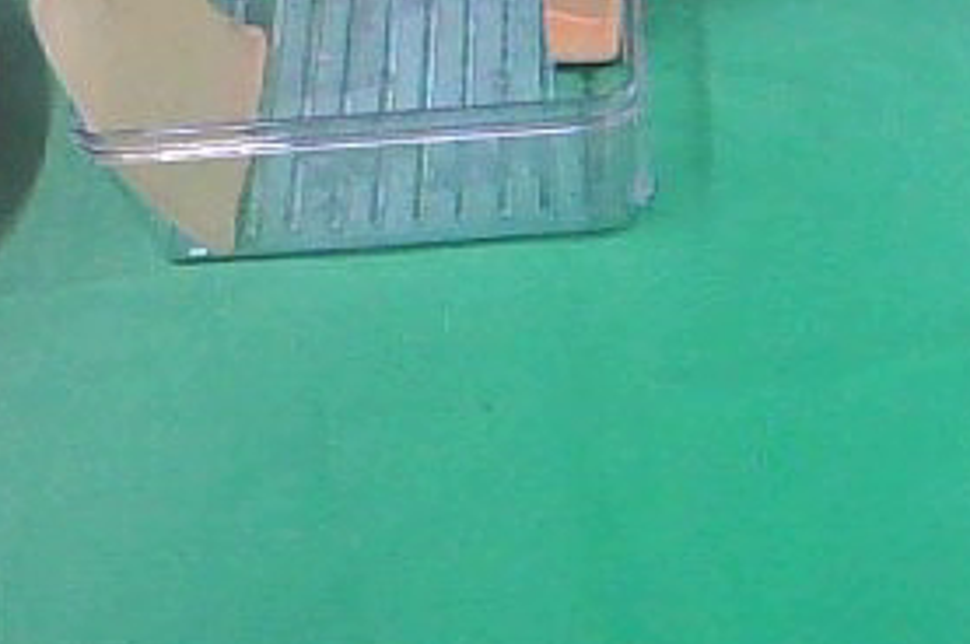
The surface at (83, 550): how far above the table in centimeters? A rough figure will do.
0
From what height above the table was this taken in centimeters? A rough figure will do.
33
